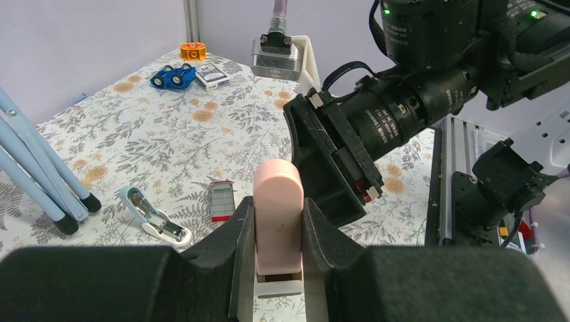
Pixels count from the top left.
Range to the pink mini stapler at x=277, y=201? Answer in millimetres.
The distance from the camera to the pink mini stapler at x=277, y=201 is 125 mm.
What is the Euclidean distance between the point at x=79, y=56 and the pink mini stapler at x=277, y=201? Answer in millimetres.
The vector from the point at x=79, y=56 to the pink mini stapler at x=277, y=201 has a length of 639 mm.
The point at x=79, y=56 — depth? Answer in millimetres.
In camera coordinates, the point at x=79, y=56 has a depth of 563 mm.
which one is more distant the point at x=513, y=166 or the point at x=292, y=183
From the camera's viewpoint, the farther of the point at x=513, y=166 and the point at x=292, y=183 is the point at x=513, y=166.
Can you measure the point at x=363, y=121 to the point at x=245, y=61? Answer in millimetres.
The direct distance between the point at x=363, y=121 and the point at x=245, y=61 works out to 705 mm.
